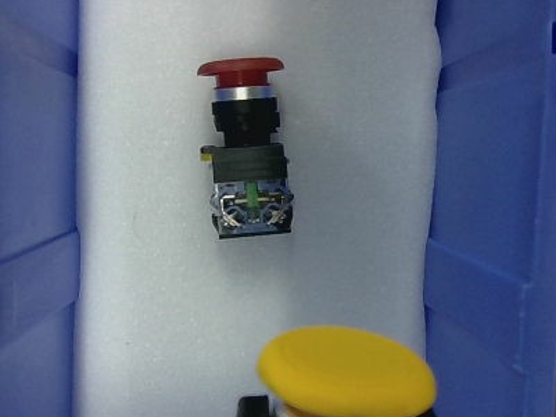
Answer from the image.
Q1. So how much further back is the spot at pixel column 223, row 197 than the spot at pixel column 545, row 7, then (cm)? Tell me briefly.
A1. By about 7.6 cm.

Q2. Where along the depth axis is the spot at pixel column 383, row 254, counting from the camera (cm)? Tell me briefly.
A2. About 31.8 cm.

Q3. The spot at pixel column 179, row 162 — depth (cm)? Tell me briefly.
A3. 31.0 cm, roughly.

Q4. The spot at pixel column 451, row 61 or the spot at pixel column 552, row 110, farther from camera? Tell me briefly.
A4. It would be the spot at pixel column 451, row 61.

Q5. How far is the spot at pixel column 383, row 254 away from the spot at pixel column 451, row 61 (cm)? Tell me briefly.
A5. About 9.8 cm apart.

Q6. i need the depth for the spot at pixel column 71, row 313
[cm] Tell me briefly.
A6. It's about 30.7 cm away.

